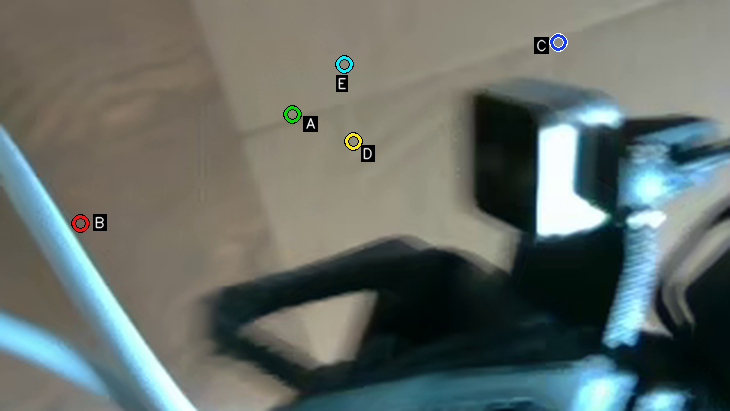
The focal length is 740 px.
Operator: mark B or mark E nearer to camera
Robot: mark B
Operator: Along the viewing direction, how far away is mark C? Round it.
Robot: 0.83 meters
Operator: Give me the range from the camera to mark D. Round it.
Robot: 0.92 meters
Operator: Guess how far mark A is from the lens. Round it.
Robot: 0.93 meters
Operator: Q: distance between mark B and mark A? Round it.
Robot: 0.37 meters
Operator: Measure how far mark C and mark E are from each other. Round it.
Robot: 0.25 meters
